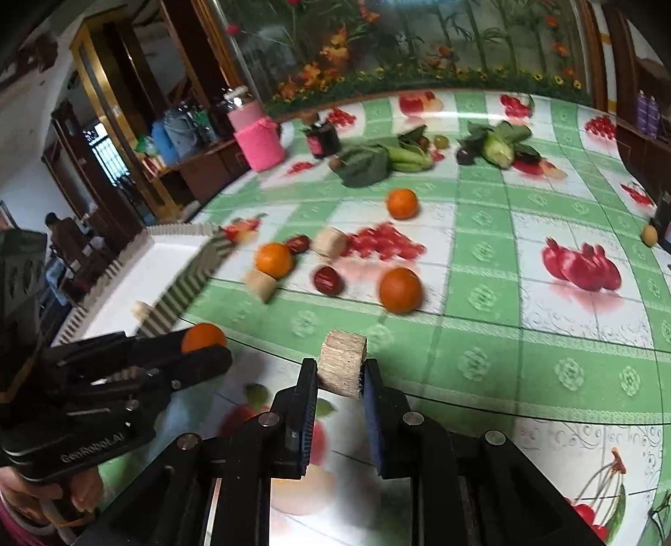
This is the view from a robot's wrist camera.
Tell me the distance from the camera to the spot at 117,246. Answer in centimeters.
Somewhere near 285.4 cm.
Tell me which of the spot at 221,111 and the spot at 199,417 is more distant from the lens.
The spot at 221,111 is deeper.
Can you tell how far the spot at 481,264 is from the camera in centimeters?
I'd estimate 19.3 cm.
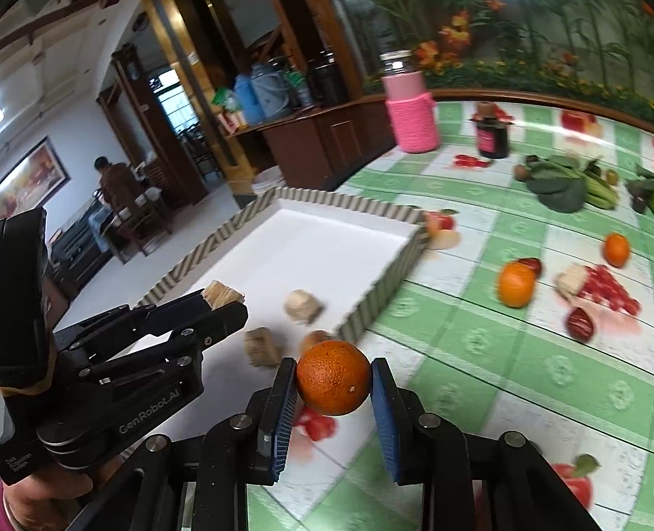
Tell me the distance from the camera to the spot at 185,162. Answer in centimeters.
Somewhere near 321.1 cm.
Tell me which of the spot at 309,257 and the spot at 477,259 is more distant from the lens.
The spot at 309,257 is deeper.
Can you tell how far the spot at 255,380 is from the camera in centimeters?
I'd estimate 20.7 cm.
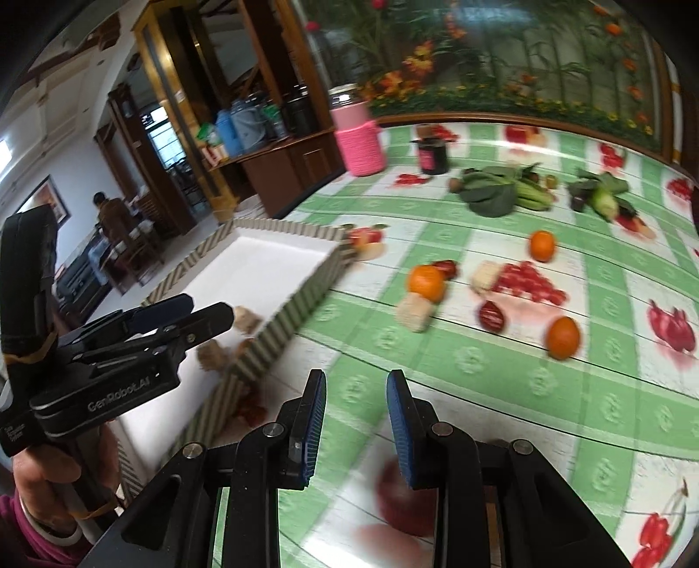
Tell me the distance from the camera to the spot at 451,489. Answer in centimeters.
Somewhere near 5.2 cm.
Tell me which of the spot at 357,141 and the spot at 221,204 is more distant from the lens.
The spot at 221,204 is deeper.
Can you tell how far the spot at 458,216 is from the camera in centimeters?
I'd estimate 30.5 cm.
